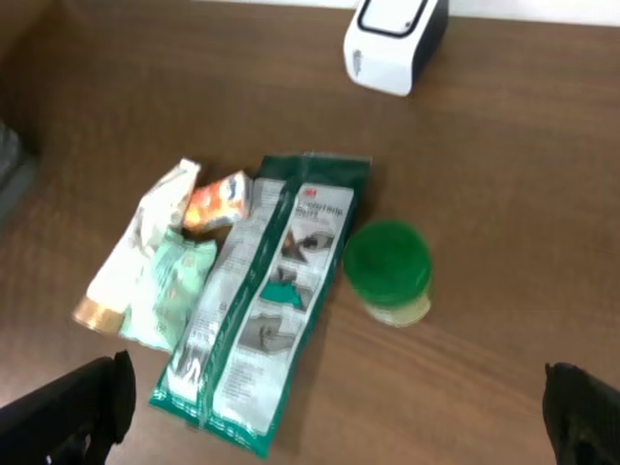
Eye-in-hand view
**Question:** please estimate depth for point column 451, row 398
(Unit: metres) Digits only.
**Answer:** 0.333

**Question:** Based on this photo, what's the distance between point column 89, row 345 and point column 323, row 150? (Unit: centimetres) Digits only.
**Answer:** 34.0

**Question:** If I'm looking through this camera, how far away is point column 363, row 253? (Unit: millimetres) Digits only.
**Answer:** 321

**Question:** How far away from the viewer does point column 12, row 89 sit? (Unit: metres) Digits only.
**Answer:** 0.776

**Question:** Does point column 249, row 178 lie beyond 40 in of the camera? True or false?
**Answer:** false

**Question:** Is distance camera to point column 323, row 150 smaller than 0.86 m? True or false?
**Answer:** true

